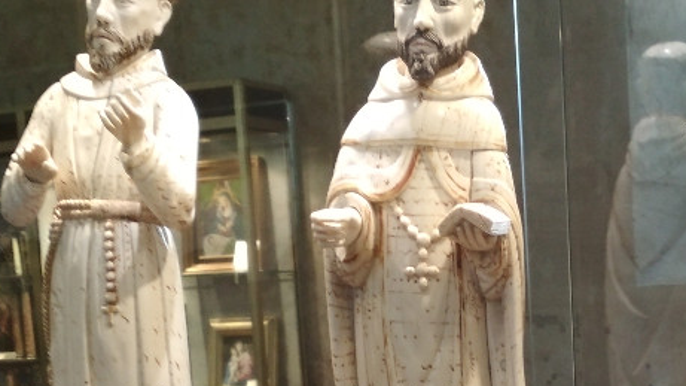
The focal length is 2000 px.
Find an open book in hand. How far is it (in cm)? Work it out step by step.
Position in the image: (476, 219)
Edge pixels: (444, 218), (508, 221)
Apparent size = √((508 - 444)² + (221 - 218)²) = 64 px
True size ≈ 4.6 cm
Distance = focal length × true size / apparent size = 2000 × 4.6 / 64 = 143.8 cm
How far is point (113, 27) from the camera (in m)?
1.63
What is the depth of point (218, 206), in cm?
209.3
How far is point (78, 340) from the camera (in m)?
1.62
